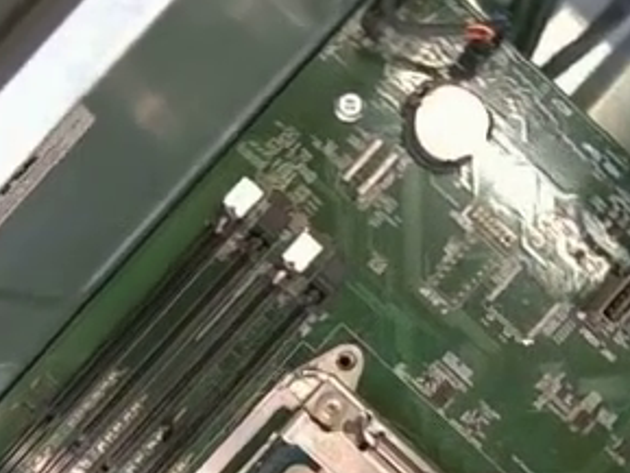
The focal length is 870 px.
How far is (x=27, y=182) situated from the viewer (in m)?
0.130

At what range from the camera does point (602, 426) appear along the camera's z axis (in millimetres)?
241

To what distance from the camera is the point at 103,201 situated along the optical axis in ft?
0.578

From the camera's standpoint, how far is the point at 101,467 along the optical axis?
22.6cm

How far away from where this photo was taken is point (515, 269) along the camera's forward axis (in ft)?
0.801

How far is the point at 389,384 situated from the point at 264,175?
67 mm

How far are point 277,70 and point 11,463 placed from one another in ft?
0.412

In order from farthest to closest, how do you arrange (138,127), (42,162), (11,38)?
(138,127) → (42,162) → (11,38)

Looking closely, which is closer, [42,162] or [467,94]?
[42,162]

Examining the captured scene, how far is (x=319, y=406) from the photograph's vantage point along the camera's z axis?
22.8 centimetres

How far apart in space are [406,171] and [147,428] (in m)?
0.100

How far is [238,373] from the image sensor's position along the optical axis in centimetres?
23.2

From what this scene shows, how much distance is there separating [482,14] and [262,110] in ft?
0.246

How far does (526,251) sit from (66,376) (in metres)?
0.131

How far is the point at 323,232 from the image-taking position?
241mm

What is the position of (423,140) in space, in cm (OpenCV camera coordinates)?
(2.9, -2.5, 24.0)

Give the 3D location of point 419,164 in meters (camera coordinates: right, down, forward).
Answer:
(0.028, -0.019, 0.244)

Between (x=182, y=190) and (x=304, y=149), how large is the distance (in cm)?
3.6

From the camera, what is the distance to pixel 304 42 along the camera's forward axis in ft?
0.740

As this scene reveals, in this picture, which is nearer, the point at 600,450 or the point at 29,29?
the point at 29,29

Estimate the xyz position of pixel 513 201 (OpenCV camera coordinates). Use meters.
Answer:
(0.055, -0.009, 0.246)

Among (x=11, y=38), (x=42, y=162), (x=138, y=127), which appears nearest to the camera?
(x=11, y=38)

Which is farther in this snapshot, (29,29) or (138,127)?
(138,127)
